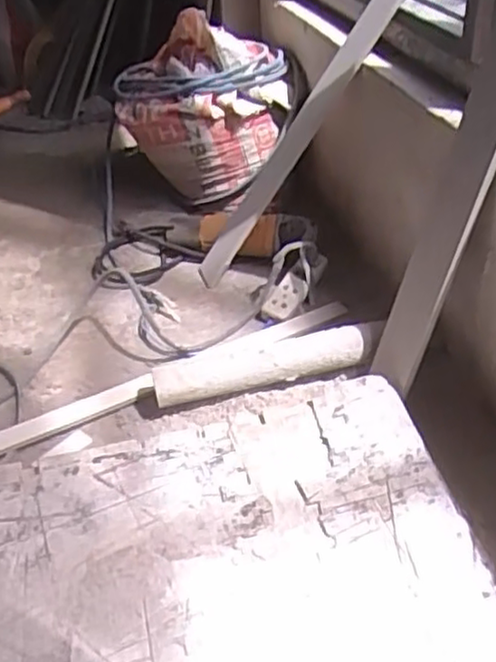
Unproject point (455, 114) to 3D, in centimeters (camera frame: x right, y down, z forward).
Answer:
(22.2, -23.1, 75.8)

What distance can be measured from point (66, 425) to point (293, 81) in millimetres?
642

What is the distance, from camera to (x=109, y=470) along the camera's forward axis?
2.548ft

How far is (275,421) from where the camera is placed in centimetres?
81.9

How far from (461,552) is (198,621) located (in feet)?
0.844

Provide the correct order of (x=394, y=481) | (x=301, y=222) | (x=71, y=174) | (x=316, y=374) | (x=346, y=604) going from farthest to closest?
(x=71, y=174) → (x=301, y=222) → (x=316, y=374) → (x=394, y=481) → (x=346, y=604)

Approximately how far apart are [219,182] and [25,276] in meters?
0.350

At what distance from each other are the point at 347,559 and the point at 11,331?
592mm

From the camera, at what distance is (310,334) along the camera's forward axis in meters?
0.895

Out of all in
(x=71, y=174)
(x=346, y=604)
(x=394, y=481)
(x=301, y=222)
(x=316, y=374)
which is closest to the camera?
(x=346, y=604)

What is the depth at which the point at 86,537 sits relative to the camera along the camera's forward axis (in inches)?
28.52

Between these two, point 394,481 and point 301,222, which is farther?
point 301,222

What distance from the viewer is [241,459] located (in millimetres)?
784

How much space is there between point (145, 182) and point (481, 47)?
780 millimetres

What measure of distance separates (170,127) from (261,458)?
23.62 inches

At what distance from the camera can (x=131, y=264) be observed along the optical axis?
3.834 feet

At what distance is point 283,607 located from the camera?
667 mm

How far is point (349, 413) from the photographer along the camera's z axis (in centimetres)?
80.2

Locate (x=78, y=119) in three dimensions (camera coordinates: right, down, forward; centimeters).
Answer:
(-36.9, -46.0, 156.5)

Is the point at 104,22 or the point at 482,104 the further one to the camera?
the point at 104,22

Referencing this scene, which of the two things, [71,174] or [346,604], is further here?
[71,174]

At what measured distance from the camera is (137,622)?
655mm

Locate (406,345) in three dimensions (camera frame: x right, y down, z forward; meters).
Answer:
(0.183, 0.017, 0.816)
